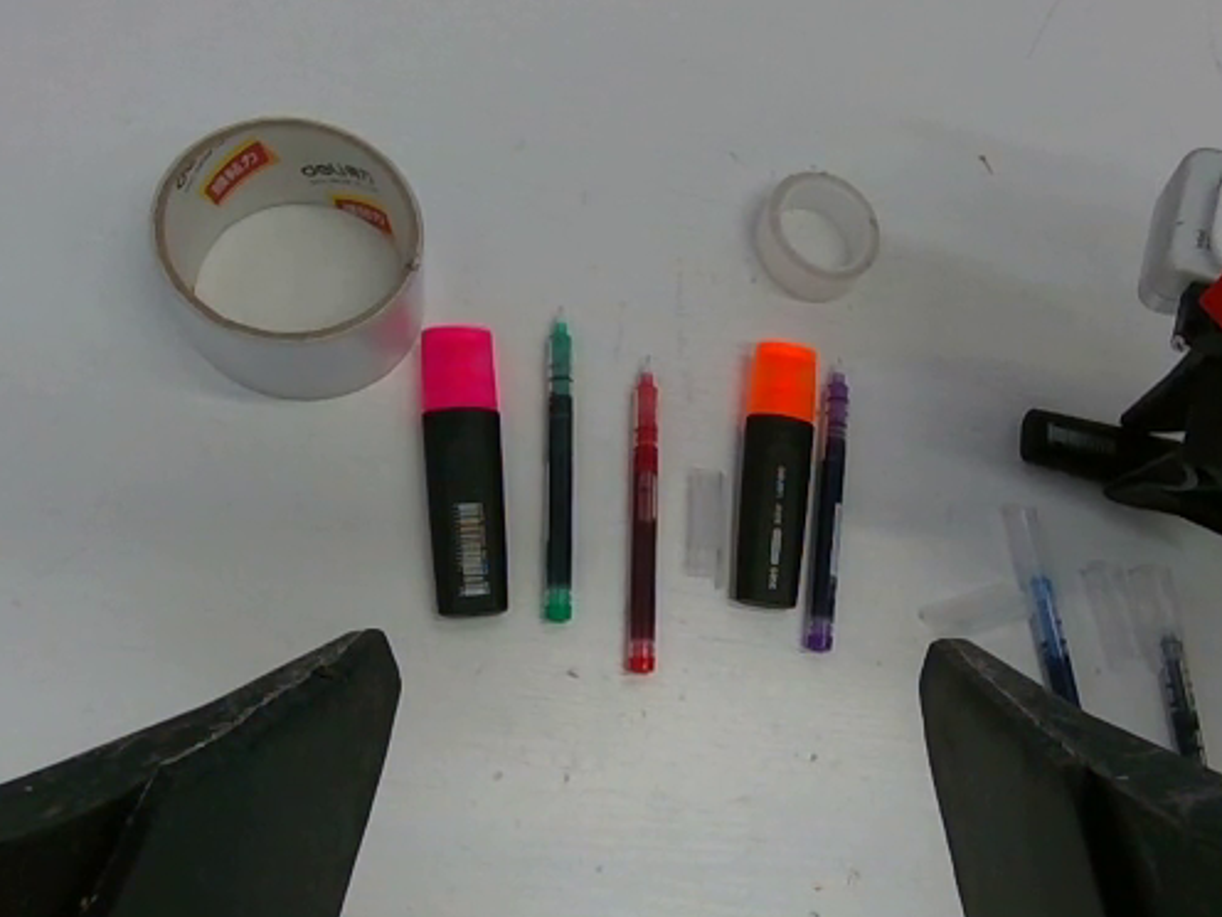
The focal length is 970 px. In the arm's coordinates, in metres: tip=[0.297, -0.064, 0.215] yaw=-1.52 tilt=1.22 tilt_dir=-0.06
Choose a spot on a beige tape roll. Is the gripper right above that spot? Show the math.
Beige tape roll: at (250, 168)
Going straight down, the gripper lands at: (511, 772)
Offset right in the image ≈ -0.107 m
Offset up in the image ≈ 0.200 m
Image right, in the arm's axes = (cos(yaw), sin(yaw)) = (cos(-1.52), sin(-1.52)) = (0.051, -0.999)
Image up, in the arm's axes = (-sin(yaw), cos(yaw)) = (0.999, 0.051)
Move = offset right × image right + offset up × image up = -0.107 × (0.051, -0.999) + 0.200 × (0.999, 0.051) = (0.194, 0.117) m
Target = tip + move = (0.297, -0.064) + (0.194, 0.117) = (0.491, 0.053) m
Distance to move = √(0.194² + 0.117²) = 0.227 m
Lined up (within 0.02 m)? 0.227 ≥ 0.02, so no
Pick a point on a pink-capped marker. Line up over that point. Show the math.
Pink-capped marker: at (464, 454)
Going straight down, the gripper lands at: (511, 772)
Offset right in the image ≈ -0.025 m
Offset up in the image ≈ 0.105 m
Image right, in the arm's axes = (cos(yaw), sin(yaw)) = (cos(-1.52), sin(-1.52)) = (0.051, -0.999)
Image up, in the arm's axes = (-sin(yaw), cos(yaw)) = (0.999, 0.051)
Move = offset right × image right + offset up × image up = -0.025 × (0.051, -0.999) + 0.105 × (0.999, 0.051) = (0.104, 0.030) m
Target = tip + move = (0.297, -0.064) + (0.104, 0.030) = (0.401, -0.034) m
Distance to move = √(0.104² + 0.030²) = 0.108 m
Lined up to begin with (within 0.02 m)? 0.108 ≥ 0.02, so no
